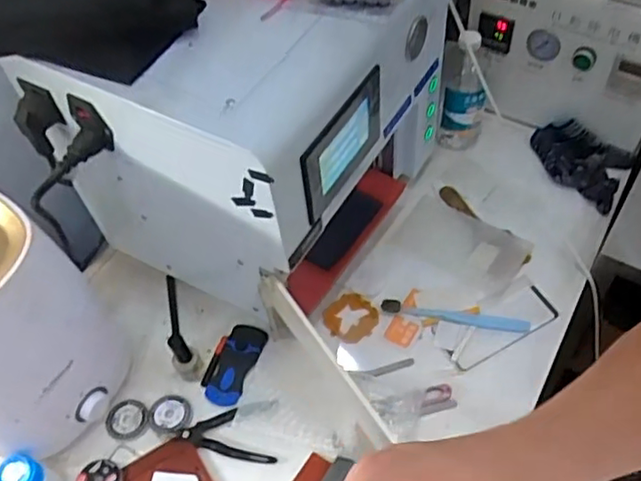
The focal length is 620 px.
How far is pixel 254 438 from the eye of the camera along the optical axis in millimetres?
686

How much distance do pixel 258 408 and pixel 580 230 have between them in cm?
48.2

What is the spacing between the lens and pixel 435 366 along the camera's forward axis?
0.722 metres

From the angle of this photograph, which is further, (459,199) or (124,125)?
(459,199)

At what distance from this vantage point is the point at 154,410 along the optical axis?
2.364ft

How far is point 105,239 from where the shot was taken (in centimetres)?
85.2

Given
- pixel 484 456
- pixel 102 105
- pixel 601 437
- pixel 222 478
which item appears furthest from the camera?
pixel 222 478

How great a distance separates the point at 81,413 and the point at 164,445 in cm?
9.3

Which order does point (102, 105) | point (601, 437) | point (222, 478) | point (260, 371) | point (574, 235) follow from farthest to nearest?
point (574, 235), point (260, 371), point (222, 478), point (102, 105), point (601, 437)

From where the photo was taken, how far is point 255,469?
67.2cm

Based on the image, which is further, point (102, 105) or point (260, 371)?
point (260, 371)

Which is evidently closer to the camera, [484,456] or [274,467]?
[484,456]

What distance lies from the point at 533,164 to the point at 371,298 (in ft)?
1.085

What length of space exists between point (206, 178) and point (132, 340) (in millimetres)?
315

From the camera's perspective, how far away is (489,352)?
72.5cm

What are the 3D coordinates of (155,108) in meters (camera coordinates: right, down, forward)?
(-0.135, -0.107, 0.541)

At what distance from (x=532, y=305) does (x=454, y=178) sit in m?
0.225

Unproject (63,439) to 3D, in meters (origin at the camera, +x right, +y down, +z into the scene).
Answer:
(-0.269, 0.211, 0.667)

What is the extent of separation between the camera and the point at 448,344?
2.422 feet

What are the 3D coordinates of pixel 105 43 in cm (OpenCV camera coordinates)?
(-17.6, -16.1, 55.1)

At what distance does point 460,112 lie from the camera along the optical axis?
0.883 m

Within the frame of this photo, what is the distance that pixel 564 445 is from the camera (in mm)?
245
